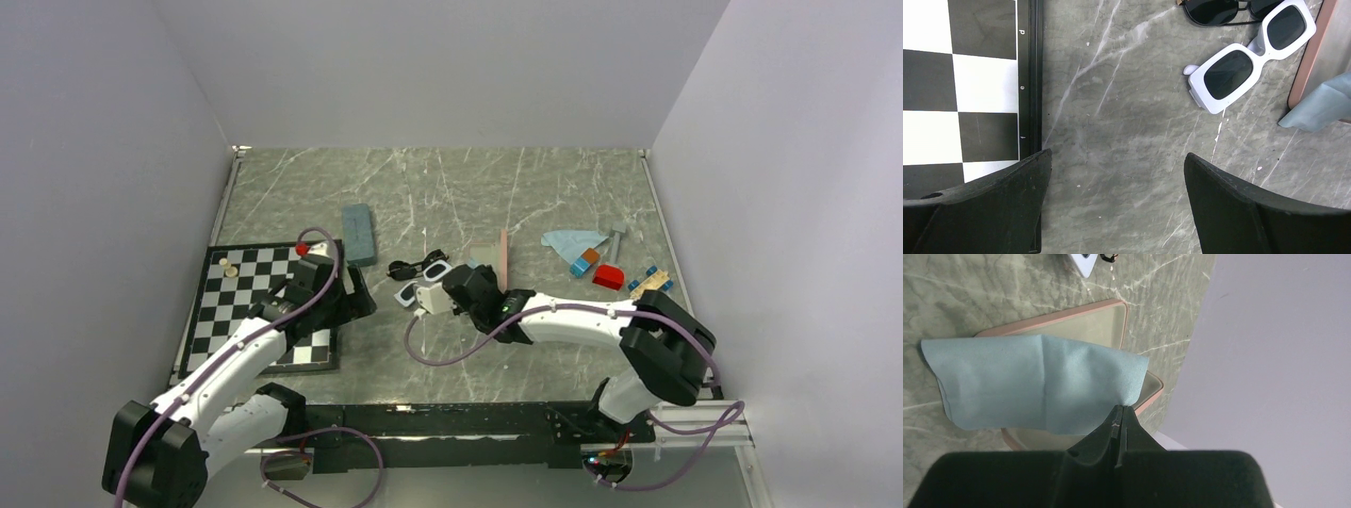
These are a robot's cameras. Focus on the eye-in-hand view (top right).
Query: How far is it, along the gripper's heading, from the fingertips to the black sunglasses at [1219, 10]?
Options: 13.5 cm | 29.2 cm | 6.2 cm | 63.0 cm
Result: 13.5 cm
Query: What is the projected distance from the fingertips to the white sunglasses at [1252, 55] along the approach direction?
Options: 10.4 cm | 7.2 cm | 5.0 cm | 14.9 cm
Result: 10.4 cm
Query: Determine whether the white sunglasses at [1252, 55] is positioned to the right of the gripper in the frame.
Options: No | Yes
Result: Yes
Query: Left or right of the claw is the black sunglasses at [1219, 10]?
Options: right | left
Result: right
